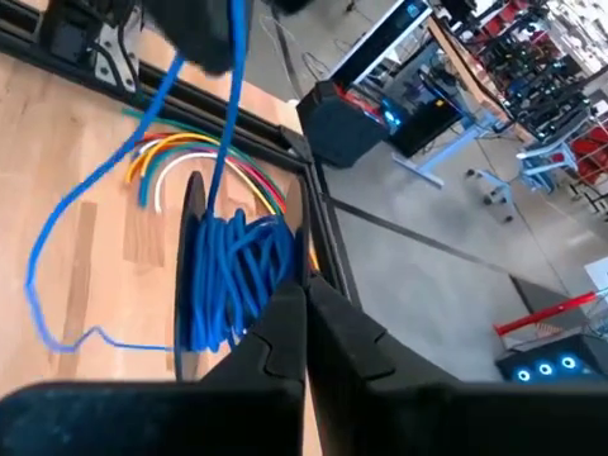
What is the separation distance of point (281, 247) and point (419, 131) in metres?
3.387

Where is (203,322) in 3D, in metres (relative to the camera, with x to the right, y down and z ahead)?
(-0.031, 0.029, 0.124)

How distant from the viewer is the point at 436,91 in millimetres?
3157

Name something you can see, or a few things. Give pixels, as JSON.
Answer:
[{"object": "coiled cords", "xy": [234, 285]}]

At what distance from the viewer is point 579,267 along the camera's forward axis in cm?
490.5

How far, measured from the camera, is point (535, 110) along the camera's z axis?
3.405 metres

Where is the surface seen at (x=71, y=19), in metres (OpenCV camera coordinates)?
(-0.245, -0.220, 0.401)

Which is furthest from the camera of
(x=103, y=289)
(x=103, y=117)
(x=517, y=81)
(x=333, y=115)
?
(x=517, y=81)

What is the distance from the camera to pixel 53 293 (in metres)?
0.314

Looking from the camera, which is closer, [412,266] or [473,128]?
[412,266]

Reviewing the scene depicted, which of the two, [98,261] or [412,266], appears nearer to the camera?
[98,261]

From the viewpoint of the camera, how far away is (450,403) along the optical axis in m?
0.038

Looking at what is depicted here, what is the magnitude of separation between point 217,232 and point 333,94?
2.124 meters

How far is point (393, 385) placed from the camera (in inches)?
2.22

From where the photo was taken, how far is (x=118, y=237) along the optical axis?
1.252ft

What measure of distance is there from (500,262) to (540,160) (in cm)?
101.9

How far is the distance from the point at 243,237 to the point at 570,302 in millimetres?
3068

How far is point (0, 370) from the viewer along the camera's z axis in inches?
10.38
